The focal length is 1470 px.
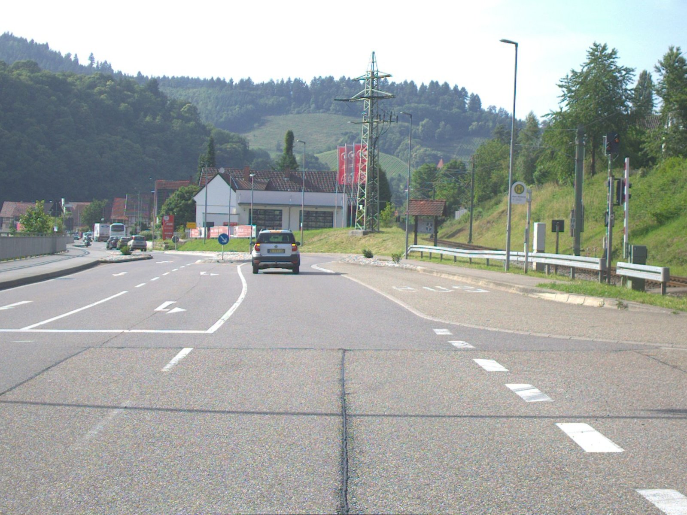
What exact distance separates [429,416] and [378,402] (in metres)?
1.18

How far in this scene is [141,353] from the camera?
709 inches

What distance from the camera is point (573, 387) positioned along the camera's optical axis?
47.8ft

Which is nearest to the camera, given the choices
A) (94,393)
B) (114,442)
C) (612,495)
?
(612,495)

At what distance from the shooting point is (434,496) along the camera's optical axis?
8.63 m

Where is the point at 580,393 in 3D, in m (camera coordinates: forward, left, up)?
(14.09, -2.26, -1.29)

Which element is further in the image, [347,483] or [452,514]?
[347,483]

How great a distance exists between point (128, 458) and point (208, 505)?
1.69 meters

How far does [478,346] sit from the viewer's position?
19604 mm

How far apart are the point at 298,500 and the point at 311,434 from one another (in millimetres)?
2622

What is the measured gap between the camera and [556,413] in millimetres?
12497

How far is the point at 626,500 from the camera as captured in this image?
28.2 feet

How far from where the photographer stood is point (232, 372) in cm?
1591

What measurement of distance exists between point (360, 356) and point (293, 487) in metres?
9.02

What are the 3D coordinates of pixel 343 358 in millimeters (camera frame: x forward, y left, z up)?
(17535, 0, -1204)

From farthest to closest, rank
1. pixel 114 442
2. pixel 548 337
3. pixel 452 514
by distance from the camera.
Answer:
1. pixel 548 337
2. pixel 114 442
3. pixel 452 514

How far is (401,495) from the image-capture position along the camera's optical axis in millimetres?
8584

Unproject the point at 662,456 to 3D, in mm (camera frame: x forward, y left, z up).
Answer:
(10214, -2207, -1369)

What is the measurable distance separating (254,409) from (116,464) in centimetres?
315

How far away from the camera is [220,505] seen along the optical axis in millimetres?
8285

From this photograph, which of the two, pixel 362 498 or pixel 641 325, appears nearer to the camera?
pixel 362 498

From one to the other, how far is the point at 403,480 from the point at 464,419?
3149mm

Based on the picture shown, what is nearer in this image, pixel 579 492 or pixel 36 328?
pixel 579 492
